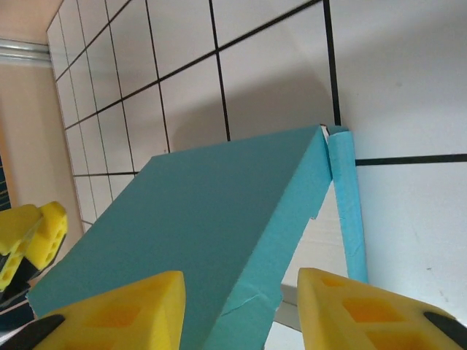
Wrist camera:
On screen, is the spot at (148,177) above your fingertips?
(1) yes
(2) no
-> (1) yes
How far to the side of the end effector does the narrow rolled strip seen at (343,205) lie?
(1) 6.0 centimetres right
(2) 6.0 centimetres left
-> (1) 6.0 centimetres right
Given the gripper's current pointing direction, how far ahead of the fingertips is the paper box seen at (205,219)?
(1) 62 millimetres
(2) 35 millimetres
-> (1) 62 millimetres
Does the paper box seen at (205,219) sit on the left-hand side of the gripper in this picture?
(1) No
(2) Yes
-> (2) Yes
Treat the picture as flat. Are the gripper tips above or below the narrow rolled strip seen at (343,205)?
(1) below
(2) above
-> (1) below
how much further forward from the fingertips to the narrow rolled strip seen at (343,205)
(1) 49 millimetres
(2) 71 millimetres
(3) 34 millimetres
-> (2) 71 millimetres
